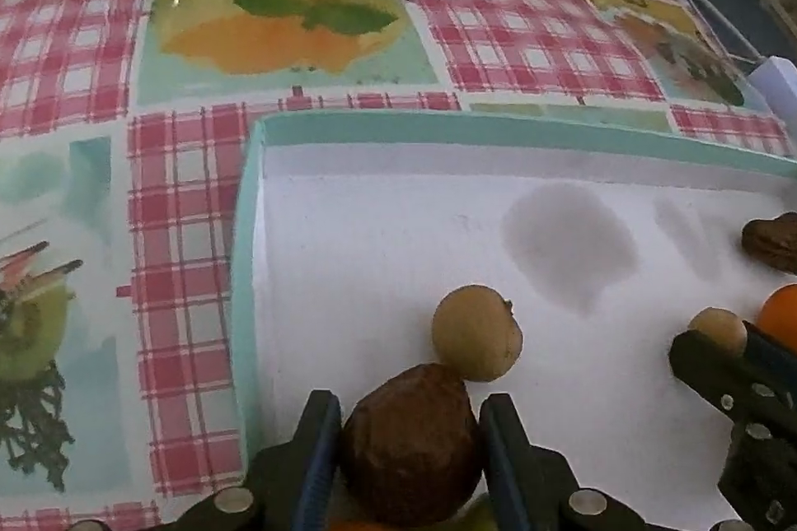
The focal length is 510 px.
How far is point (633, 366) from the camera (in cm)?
16.4
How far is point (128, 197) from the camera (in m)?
0.14
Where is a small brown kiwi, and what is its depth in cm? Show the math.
Position in the image: (475, 330)
Opposite edges: (438, 304), (515, 361)
Size in pixels = sqrt((515 - 438)^2 + (361 - 304)^2) = 96 px
Real size: about 2.6 cm
Depth = focal length * real size / size in pixels = 510 * 2.6 / 96 = 13.8 cm
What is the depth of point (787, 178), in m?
0.22
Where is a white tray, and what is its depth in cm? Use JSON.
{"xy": [365, 215], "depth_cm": 15.9}
